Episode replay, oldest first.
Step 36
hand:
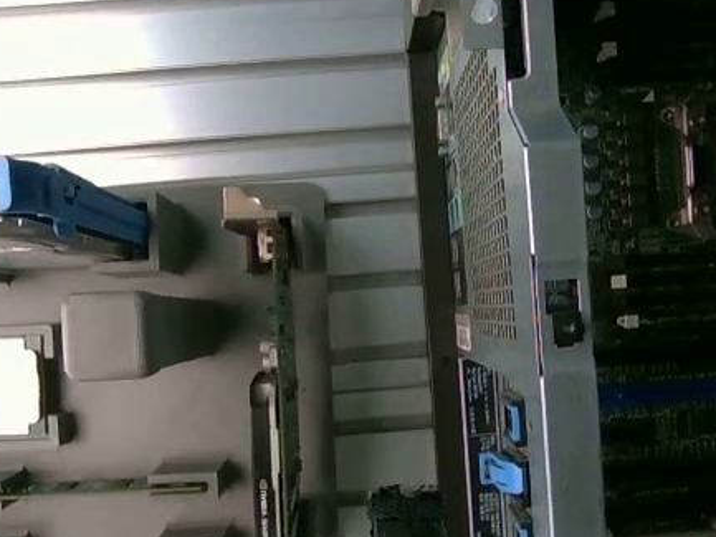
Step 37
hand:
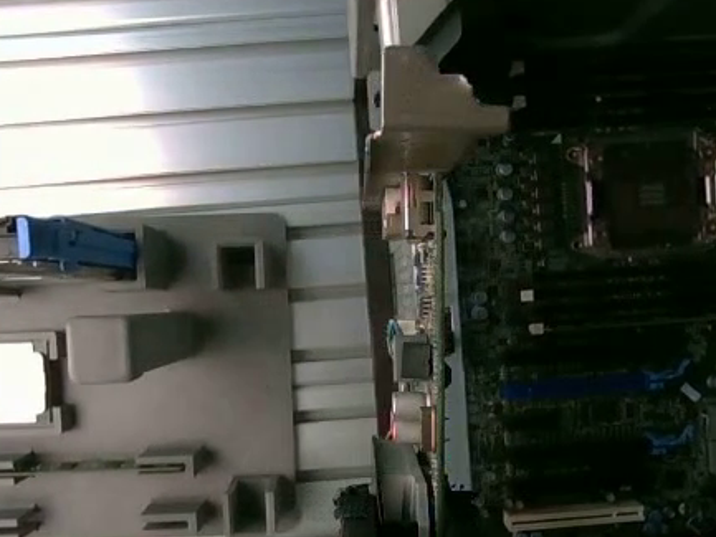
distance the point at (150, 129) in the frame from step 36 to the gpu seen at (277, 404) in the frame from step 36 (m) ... 0.18
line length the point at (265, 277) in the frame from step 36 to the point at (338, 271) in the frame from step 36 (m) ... 0.04
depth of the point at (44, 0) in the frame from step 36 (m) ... 0.37
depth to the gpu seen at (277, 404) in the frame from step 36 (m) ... 0.28
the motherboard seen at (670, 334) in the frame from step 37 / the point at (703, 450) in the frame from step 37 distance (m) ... 0.08
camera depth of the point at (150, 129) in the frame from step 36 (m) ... 0.37
